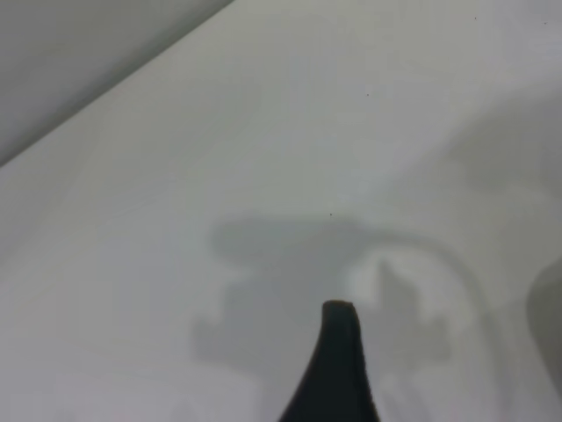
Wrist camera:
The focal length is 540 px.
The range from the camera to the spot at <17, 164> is 0.377 m.
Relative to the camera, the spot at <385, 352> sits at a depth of 0.350 m.
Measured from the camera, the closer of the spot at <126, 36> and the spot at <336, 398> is the spot at <336, 398>.
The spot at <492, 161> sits 0.359 m from the camera.
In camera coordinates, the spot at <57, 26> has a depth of 0.335 m.
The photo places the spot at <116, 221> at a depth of 0.367 m.
